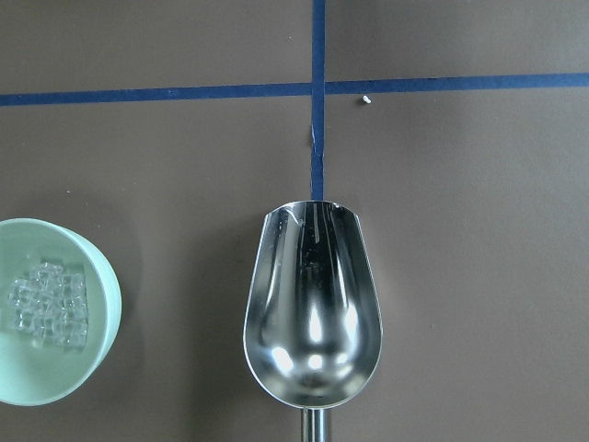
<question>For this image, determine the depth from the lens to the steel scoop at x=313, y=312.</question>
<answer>0.314 m</answer>
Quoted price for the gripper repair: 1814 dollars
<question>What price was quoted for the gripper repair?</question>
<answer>The gripper repair was quoted at 1814 dollars.</answer>
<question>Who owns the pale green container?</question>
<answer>Can't tell from the photo.</answer>
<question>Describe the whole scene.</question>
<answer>A shiny metal scoop points away from the camera over a grey-brown surface marked with crossing blue lines. At the left edge is a pale green round container holding a cluster of clear, ice-like cubes.</answer>
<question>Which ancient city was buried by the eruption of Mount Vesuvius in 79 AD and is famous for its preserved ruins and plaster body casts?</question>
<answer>Pompeii</answer>
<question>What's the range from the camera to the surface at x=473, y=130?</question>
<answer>0.324 m</answer>
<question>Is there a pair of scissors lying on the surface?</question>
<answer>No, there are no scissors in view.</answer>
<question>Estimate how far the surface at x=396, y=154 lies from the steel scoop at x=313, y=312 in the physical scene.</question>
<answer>0.137 m</answer>
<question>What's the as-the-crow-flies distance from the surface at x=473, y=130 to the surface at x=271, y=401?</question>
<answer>0.265 m</answer>
